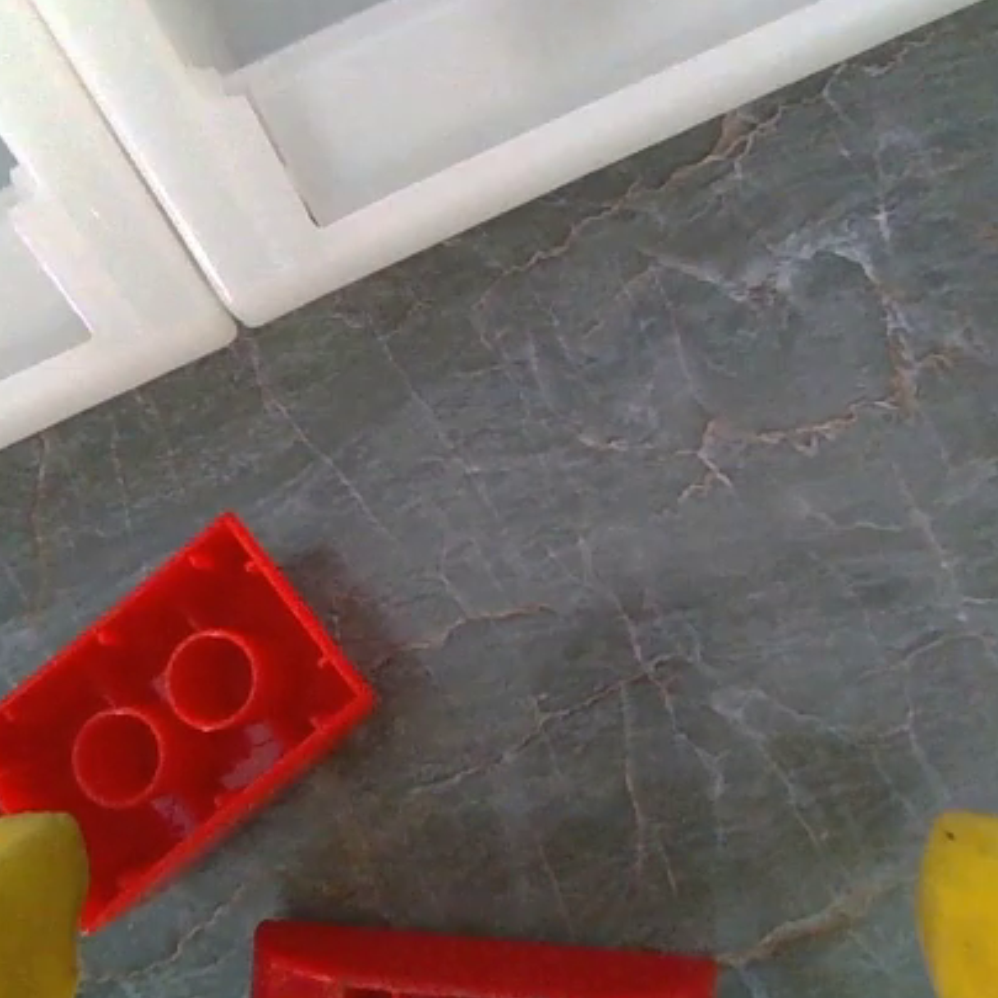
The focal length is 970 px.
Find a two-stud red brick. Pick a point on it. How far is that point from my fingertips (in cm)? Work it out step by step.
Where the fingertips would meet: pixel (504, 861), depth ≈ 9.3 cm
Two-stud red brick: pixel (166, 710), depth ≈ 12.9 cm
Ahead = object depth − fingertip depth = 12.9 − 9.3 = 3.6 cm
Right of the fingertips ≈ -4.5 cm
Down from the fingertips ≈ -0.7 cm
Total distance = √(ahead² + right² + down²) = √(3.6² + (-4.5)² + (-0.7)²) = 5.8 cm
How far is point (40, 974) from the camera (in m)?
0.085
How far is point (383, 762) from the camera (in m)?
0.143
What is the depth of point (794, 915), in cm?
13.3
